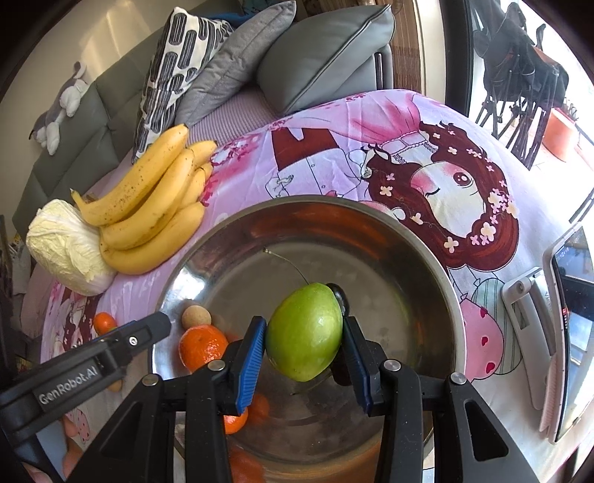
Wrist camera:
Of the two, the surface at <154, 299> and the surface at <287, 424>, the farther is the surface at <154, 299>.
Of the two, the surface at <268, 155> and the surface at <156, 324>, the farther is the surface at <268, 155>.
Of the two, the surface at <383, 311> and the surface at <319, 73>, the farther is the surface at <319, 73>.
